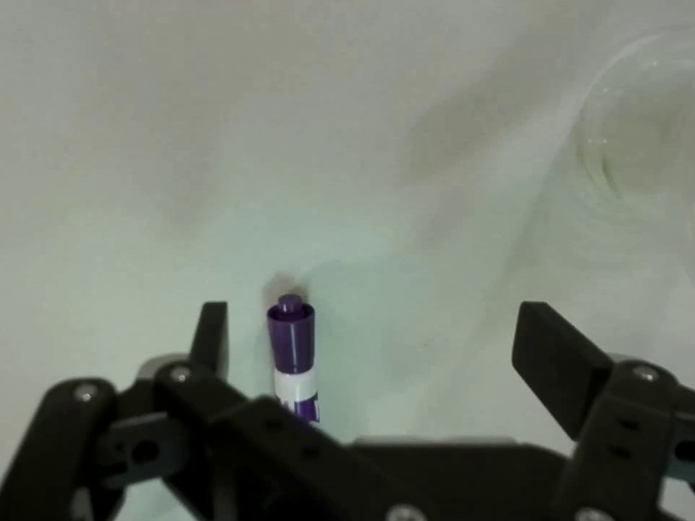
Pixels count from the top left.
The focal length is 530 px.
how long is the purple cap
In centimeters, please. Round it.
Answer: Approx. 3 cm.
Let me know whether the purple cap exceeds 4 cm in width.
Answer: No.
